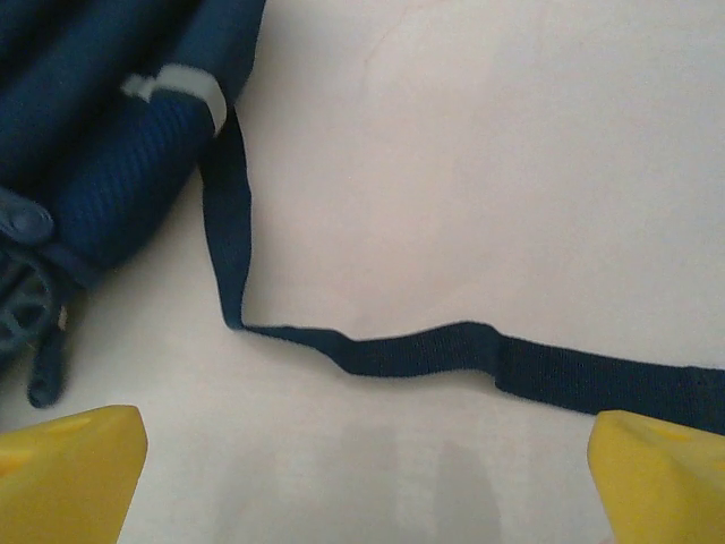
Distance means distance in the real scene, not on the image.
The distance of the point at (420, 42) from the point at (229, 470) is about 9 in.
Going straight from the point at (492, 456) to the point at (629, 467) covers 3 in.
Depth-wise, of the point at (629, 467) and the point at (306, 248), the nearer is the point at (629, 467).
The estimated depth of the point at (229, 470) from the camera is 6 in.
